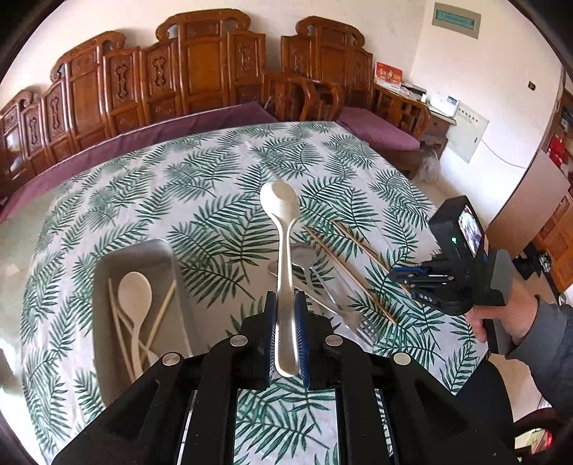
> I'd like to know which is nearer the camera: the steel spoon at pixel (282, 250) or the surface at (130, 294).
Between the steel spoon at pixel (282, 250) and the surface at (130, 294), the one more in the foreground is the steel spoon at pixel (282, 250).
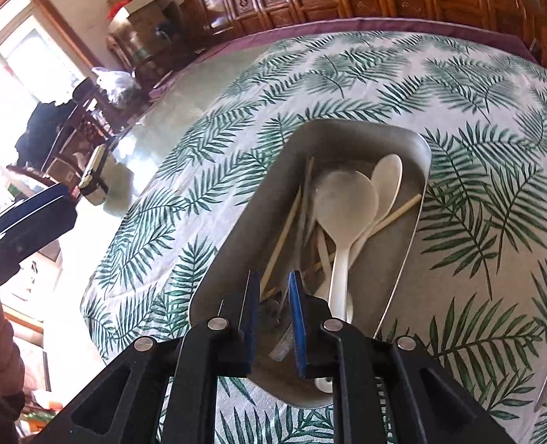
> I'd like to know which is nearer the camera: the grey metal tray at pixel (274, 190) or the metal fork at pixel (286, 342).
Between the grey metal tray at pixel (274, 190) and the metal fork at pixel (286, 342), the one more in the foreground is the metal fork.
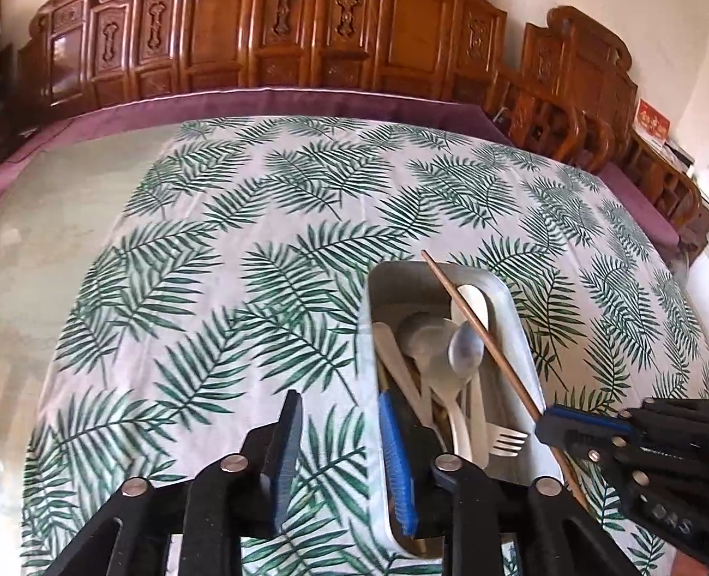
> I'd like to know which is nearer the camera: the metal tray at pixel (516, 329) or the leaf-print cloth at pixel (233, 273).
Between the metal tray at pixel (516, 329) and the leaf-print cloth at pixel (233, 273), the one more in the foreground is the metal tray.
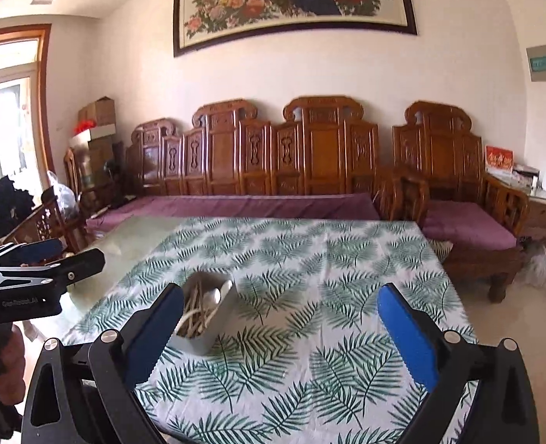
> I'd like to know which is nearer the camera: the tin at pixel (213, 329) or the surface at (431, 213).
Between the tin at pixel (213, 329) and the surface at (431, 213), the one more in the foreground is the tin at pixel (213, 329).
